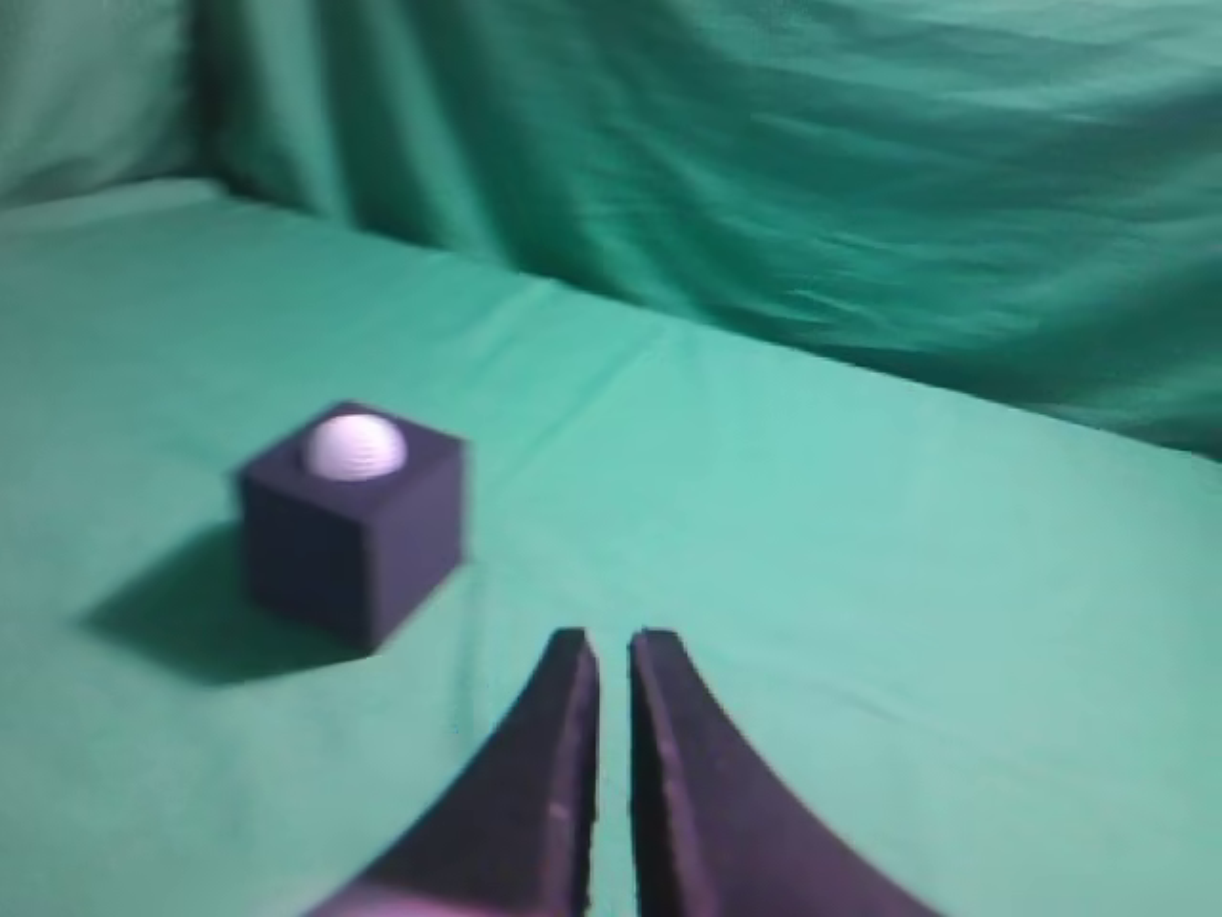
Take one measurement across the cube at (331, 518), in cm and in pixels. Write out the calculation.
True span ≈ 11.8 cm
Opposite edges: (237, 487), (460, 561)
Span in the image = sqrt((460 - 237)^2 + (561 - 487)^2) = 235 px
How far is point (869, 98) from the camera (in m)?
0.710
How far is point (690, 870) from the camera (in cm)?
6.8
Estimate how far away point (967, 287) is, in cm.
73.6
